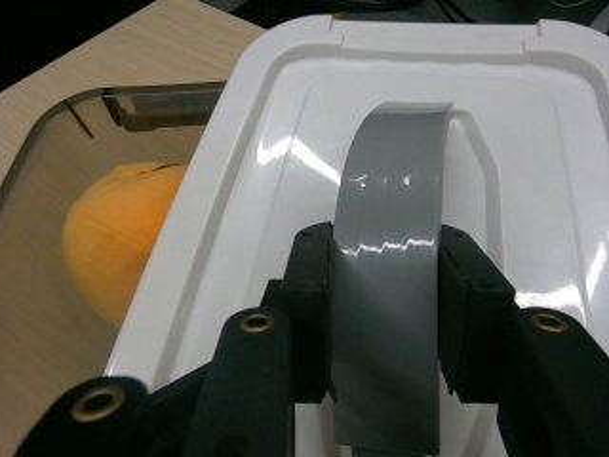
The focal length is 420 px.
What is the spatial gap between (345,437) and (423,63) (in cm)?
15.2

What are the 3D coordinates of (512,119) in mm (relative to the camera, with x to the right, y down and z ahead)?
(81, -43, 154)

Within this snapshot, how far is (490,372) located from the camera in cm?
7.2

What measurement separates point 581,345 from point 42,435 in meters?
0.07

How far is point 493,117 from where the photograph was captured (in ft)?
0.51

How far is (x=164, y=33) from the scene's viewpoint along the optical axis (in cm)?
51.5

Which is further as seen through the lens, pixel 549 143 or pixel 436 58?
pixel 436 58

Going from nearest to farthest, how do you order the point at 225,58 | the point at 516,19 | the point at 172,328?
the point at 172,328 < the point at 225,58 < the point at 516,19

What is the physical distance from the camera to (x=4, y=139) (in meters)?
0.43

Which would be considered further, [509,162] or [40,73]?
[40,73]

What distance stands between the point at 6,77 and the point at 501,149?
31.16 inches

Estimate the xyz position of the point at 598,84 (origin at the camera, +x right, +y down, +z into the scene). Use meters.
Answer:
(0.116, -0.057, 0.152)

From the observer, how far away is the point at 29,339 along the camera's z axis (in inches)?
12.31

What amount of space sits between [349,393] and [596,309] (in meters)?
0.07

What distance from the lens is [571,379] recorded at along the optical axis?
2.06 inches

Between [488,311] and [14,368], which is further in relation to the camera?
[14,368]

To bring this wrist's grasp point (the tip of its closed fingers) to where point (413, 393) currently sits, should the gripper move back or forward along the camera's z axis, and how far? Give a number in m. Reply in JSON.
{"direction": "back", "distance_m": 0.029}

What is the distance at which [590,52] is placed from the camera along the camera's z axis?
6.16 inches

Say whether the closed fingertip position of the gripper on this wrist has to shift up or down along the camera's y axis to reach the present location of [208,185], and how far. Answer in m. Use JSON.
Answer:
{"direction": "up", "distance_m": 0.022}

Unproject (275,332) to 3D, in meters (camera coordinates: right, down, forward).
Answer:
(-0.005, 0.017, 0.067)

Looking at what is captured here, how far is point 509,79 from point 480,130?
0.03 m

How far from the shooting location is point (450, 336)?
0.257ft

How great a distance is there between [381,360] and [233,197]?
89mm

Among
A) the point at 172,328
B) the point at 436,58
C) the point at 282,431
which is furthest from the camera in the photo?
the point at 436,58

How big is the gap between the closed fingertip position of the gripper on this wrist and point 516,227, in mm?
48

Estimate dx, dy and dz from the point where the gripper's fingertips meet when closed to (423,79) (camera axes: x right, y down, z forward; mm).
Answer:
(31, -70, 60)

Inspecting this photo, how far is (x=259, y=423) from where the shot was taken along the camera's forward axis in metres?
0.05
